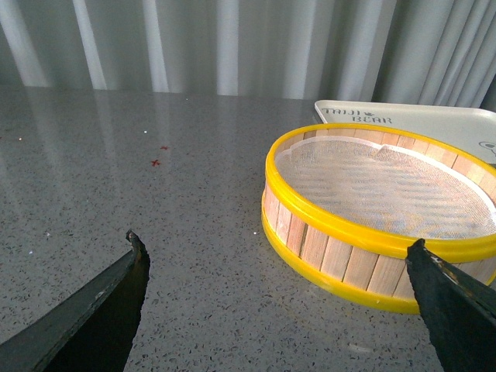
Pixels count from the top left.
Prompt: What's the end-effector-frame vertical offset between the gripper's line and the basket at 353,259, in centimetres? Round it.
Response: down by 8 cm

Prompt: How far in front of the tool tip does the basket at 353,259 sit along the approach axis, ignoring sideways offset, in centimetres? Round it.
Response: 9 cm

Prompt: Quick one: lateral offset from the jaws to the basket at 353,259, in centimetres? Round it.
Response: right by 7 cm

